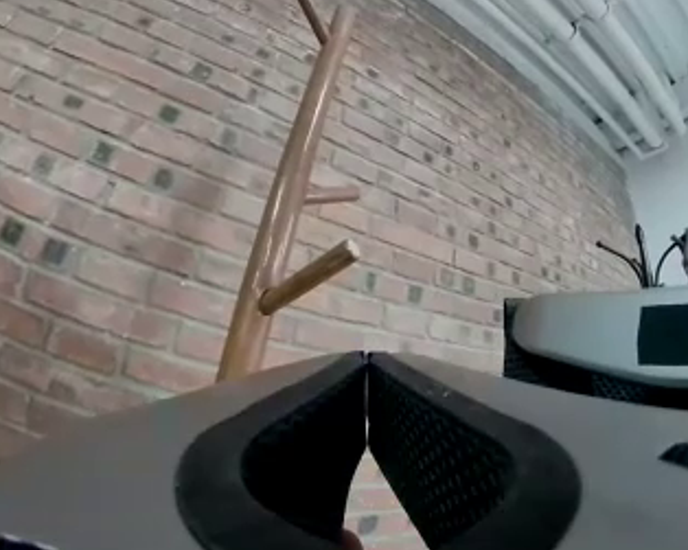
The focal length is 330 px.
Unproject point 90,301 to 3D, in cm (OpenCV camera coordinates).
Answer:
(-37.6, 5.6, 44.2)

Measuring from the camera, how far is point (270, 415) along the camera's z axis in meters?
0.078

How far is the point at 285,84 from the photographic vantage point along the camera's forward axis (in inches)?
24.78

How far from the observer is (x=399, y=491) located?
0.101 meters

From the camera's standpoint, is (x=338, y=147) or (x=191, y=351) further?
(x=338, y=147)

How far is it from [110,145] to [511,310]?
2.005ft

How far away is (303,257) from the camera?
60.6 centimetres

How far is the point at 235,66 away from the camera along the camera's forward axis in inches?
22.87

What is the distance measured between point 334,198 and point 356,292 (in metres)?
0.317

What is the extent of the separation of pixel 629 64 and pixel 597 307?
165.1 centimetres

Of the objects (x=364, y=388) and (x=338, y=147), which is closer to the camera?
(x=364, y=388)

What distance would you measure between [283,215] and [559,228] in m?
1.135

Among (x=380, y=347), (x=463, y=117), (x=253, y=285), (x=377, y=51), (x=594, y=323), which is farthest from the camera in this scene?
(x=463, y=117)

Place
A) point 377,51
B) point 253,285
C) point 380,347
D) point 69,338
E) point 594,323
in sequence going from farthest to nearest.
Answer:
1. point 377,51
2. point 380,347
3. point 69,338
4. point 253,285
5. point 594,323

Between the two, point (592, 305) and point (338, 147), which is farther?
point (338, 147)

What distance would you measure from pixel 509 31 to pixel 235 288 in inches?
55.63

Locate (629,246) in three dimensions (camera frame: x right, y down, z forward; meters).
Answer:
(1.489, -0.074, 1.399)

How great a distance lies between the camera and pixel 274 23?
0.636 m

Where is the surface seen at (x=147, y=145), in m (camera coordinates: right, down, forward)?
(-0.342, -0.207, 0.494)

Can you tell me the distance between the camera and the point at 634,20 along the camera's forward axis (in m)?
0.994

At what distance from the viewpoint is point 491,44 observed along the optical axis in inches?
43.48

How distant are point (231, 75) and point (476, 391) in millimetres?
705

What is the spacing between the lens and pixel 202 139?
540mm
